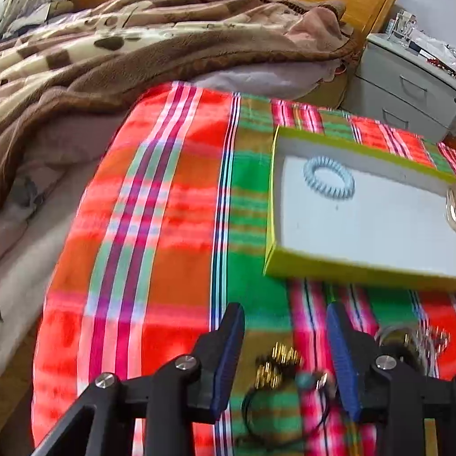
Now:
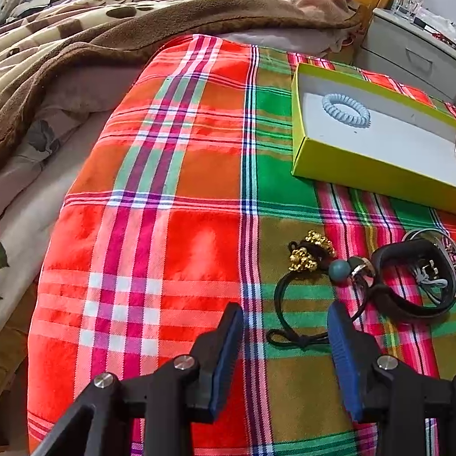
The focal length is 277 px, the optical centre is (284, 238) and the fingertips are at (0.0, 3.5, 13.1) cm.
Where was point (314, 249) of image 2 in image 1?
[279, 364]
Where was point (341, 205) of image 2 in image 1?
[313, 305]
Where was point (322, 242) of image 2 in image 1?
[287, 358]
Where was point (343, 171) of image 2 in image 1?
[317, 270]
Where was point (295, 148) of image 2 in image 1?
[267, 243]
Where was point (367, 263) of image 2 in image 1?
[330, 378]
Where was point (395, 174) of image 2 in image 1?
[371, 272]
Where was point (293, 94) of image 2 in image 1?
[270, 168]
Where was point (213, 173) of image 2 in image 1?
[183, 276]
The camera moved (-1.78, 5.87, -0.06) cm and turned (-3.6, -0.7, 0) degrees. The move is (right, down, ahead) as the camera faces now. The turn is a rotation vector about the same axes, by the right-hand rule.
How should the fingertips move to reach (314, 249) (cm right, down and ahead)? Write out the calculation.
Match in image 1: (279, 364)
Lens distortion: too large to triangulate
Estimated depth: about 15.7 cm
Right of the camera = (x - centre x) * depth / focal length = (314 - 284) * 15.7 / 277 = 1.7 cm
Down from the camera = (y - centre y) * depth / focal length = (249 - 238) * 15.7 / 277 = 0.6 cm
Offset = (right, down, depth) - fingertips = (1.7, 0.6, 15.7) - (0.0, 3.5, 13.1) = (1.7, -2.9, 2.6) cm
If I closed now, would that point be between the fingertips? no
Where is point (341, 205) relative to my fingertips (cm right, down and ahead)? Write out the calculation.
Match in image 1: (313, 305)
Lens distortion: small
Without the rotation = (313, 305) rotated by (3.6, 0.7, 0) degrees = (316, 287)
Disparity in y = 287 - 205 = 82 px
Pixels from centre = 287 - 238 = 49 px
Depth = (focal length * move down - pixels from centre * move ahead) / disparity = (277 * 5.87 - 49 * (-0.06)) / 82 = (1625.99 - (-2.94)) / 82 = 1628.93 / 82 = 19.9 cm
Right of the camera = (x - centre x) * depth / focal length = (341 - 284) * 19.9 / 277 = 4.1 cm
Down from the camera = (y - centre y) * depth / focal length = (205 - 238) * 19.9 / 277 = -2.4 cm
Offset = (right, down, depth) - fingertips = (4.1, -2.4, 19.9) - (0.0, 3.5, 13.1) = (4.1, -5.9, 6.8) cm
If I closed now, would that point be between the fingertips? no
